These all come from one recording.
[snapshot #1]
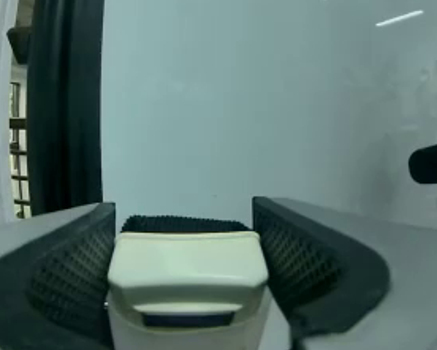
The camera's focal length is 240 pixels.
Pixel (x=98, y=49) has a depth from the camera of 10.8 centimetres.
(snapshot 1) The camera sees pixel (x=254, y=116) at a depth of 14.7 centimetres.
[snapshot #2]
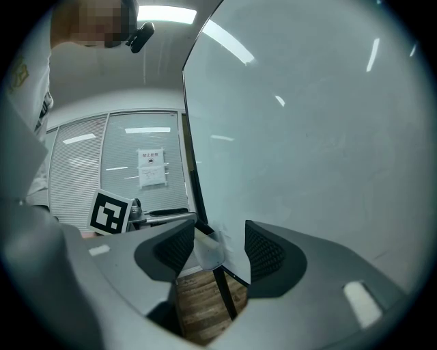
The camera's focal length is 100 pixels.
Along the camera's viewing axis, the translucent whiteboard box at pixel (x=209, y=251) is 20.1 centimetres out.
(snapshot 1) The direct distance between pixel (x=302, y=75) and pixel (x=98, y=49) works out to 13.3 centimetres.
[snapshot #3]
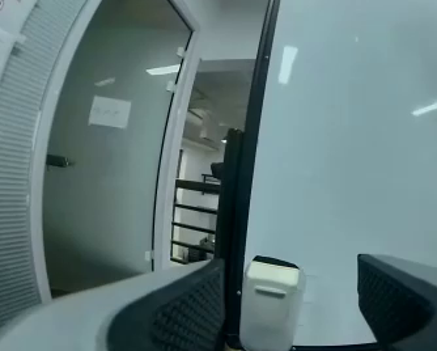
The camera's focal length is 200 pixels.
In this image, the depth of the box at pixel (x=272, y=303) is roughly 18.2 centimetres.
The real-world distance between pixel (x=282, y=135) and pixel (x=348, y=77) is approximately 13.3 centimetres.
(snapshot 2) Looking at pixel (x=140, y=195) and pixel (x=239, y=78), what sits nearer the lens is pixel (x=239, y=78).
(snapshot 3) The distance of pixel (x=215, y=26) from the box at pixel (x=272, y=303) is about 215.7 centimetres.
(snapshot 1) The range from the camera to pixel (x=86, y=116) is 11.5 centimetres.
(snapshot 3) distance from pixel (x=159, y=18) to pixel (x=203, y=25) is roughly 47.7 centimetres
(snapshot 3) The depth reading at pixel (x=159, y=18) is 127.2 centimetres.
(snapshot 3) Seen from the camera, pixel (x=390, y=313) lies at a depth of 4.3 centimetres.
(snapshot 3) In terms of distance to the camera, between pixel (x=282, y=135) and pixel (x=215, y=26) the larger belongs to pixel (x=215, y=26).
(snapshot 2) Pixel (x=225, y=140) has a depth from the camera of 18.9 centimetres.
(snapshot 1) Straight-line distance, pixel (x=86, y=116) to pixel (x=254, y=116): 10.0 centimetres.
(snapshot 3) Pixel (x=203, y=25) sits 157.8 centimetres from the camera.
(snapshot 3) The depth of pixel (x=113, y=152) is 130.3 centimetres.
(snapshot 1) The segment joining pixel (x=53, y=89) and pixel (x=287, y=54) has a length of 14.6 centimetres.
